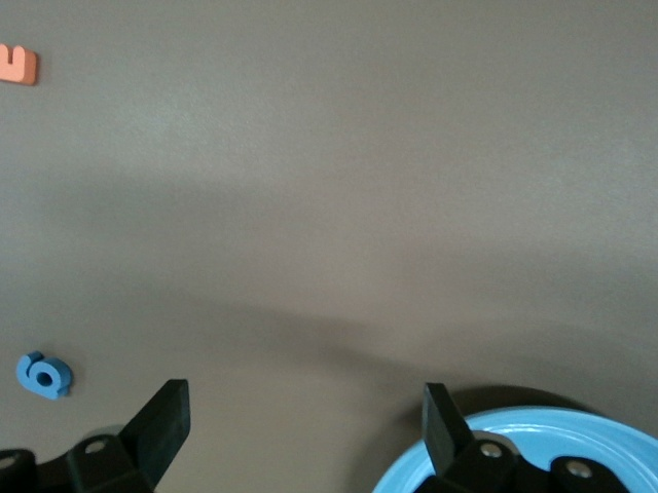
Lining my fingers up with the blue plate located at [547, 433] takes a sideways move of 12.7 centimetres to the right.
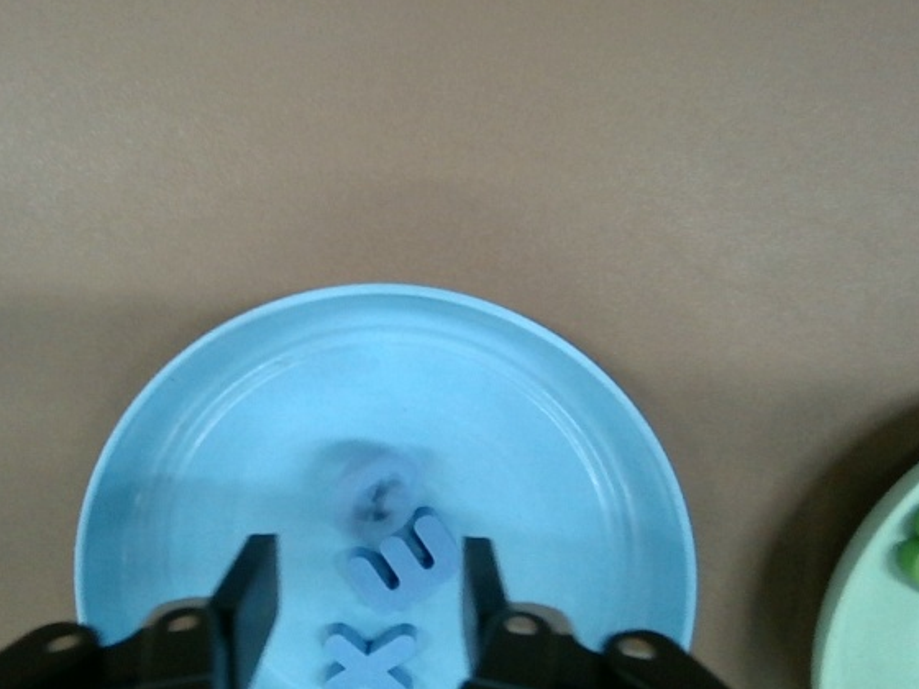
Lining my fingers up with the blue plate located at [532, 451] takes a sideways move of 5.2 centimetres to the right.
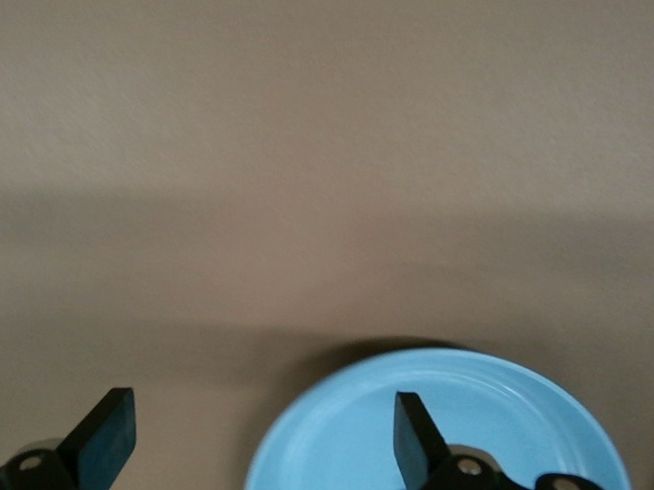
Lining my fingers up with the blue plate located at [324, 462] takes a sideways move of 2.8 centimetres to the right.
